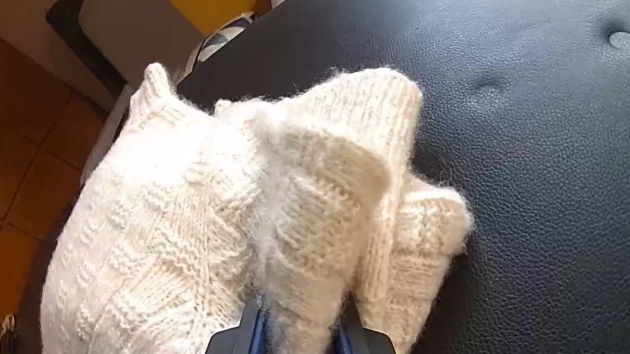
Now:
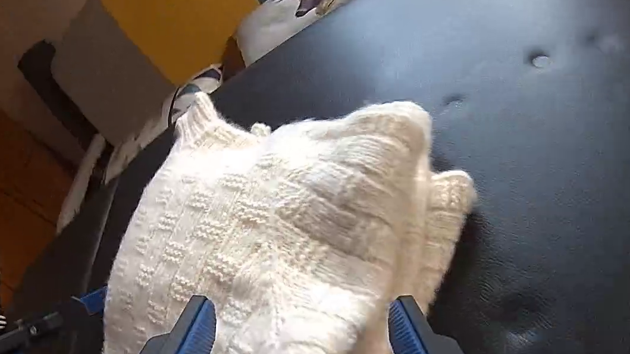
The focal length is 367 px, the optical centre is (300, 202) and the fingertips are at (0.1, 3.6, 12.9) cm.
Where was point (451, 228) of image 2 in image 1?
[422, 282]
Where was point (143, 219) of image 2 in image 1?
[74, 222]
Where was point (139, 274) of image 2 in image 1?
[58, 291]
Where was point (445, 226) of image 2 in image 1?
[413, 279]
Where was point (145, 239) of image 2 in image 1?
[69, 249]
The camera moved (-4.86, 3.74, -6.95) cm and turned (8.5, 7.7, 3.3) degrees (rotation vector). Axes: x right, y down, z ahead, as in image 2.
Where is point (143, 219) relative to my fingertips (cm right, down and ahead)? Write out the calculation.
In image 1: (74, 222)
Lens distortion: too large to triangulate
Estimated depth ≈ 23.8 cm
Right of the camera ≈ -10.9 cm
Down from the camera ≈ 1.2 cm
Offset = (right, down, depth) - fingertips = (-10.9, 1.2, 23.8) - (0.1, 3.6, 12.9) = (-11.0, -2.4, 10.9) cm
If I closed now, would that point be between the fingertips? no
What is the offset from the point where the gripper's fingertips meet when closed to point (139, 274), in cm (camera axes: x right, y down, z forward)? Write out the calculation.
In image 1: (58, 291)
Lens distortion: too large to triangulate
Estimated depth ≈ 21.4 cm
Right of the camera ≈ -10.2 cm
Down from the camera ≈ 4.6 cm
Offset = (right, down, depth) - fingertips = (-10.2, 4.6, 21.4) - (0.1, 3.6, 12.9) = (-10.3, 1.0, 8.5) cm
If I closed now, would that point be between the fingertips? no
